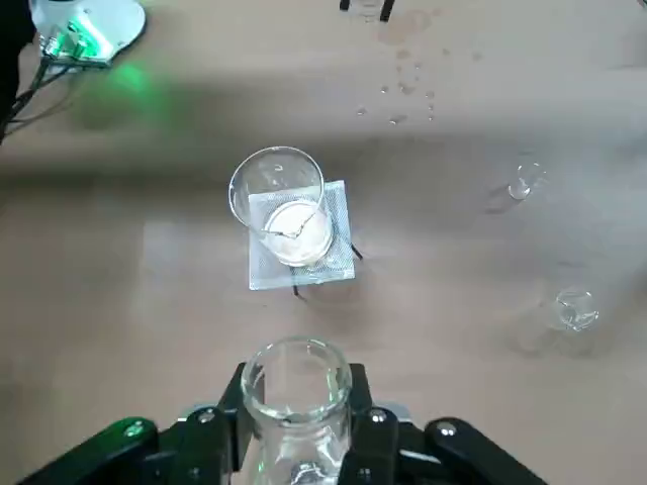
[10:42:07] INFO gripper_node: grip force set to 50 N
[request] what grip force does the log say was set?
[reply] 50 N
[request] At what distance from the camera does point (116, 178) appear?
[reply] Close to 27.6 inches.
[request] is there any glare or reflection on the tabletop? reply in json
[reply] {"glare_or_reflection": true, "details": "soft light reflections on the table, plus a green glow at the upper left"}
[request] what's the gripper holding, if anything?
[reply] a clear glass container
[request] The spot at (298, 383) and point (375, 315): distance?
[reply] Just about 16.8 inches.
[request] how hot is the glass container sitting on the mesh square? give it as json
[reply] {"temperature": null, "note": "can't tell from a photo"}
